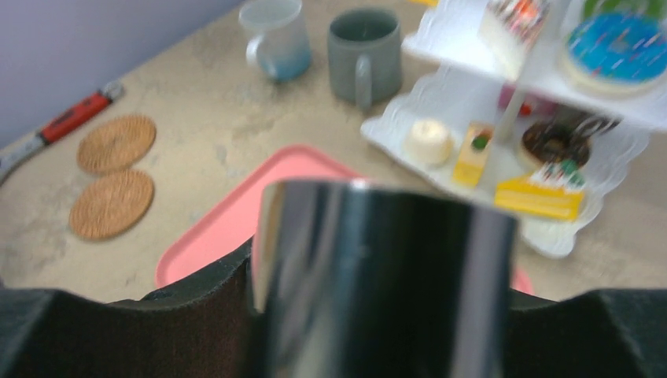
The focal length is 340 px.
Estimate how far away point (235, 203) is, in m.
0.39
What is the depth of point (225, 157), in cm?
43.0
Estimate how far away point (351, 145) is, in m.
0.42
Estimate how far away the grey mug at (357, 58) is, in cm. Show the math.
Physical span ≈ 8.9 cm
Endpoints: (329, 60), (400, 57)
Span in the image = √((400 - 329)² + (60 - 57)²) = 71 px
Depth = focal length × physical span / span in the image = 340 × 8.9 / 71 = 42.6 cm
